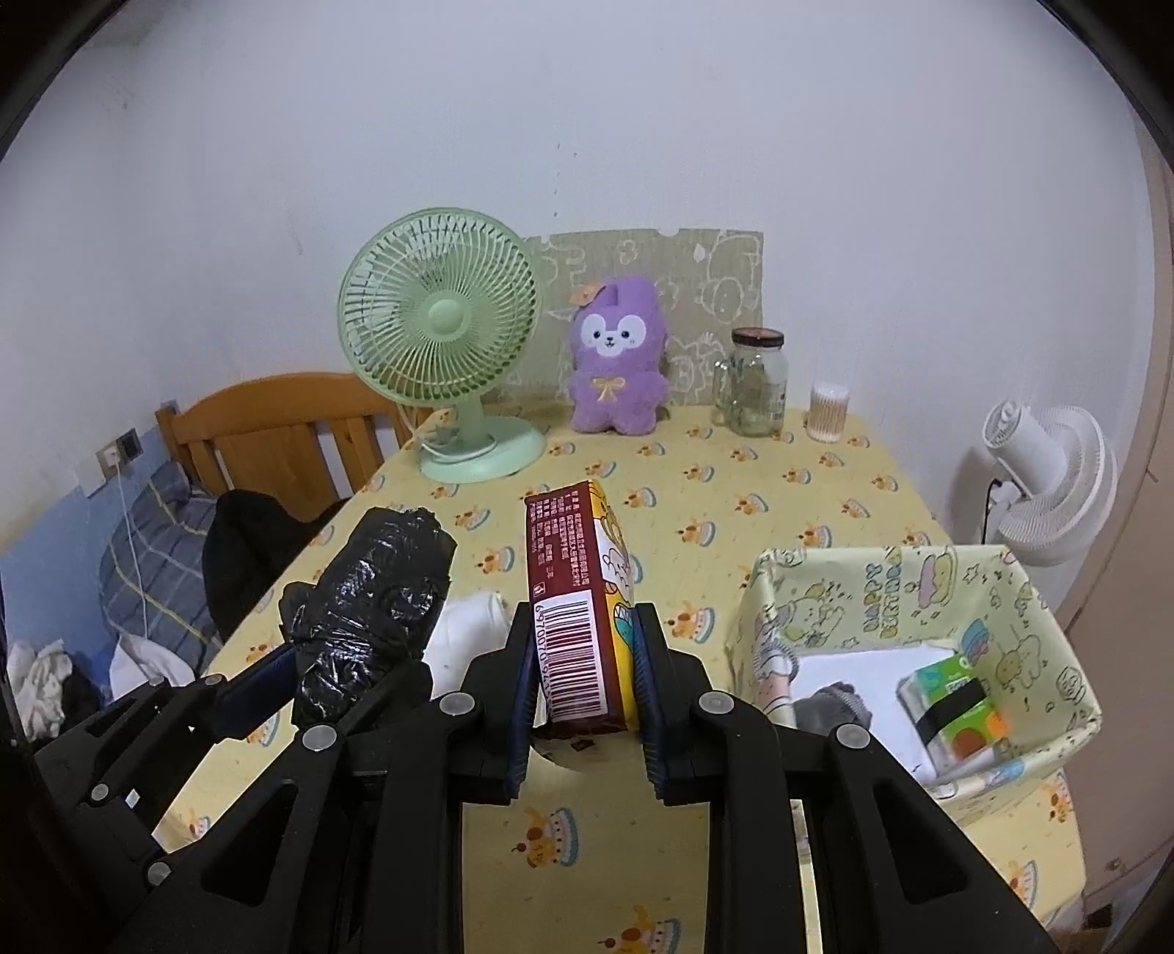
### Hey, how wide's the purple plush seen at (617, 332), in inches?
4.8 inches

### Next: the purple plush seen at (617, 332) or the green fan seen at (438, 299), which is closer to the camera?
The green fan

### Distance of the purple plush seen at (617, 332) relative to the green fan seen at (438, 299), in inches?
10.5 inches

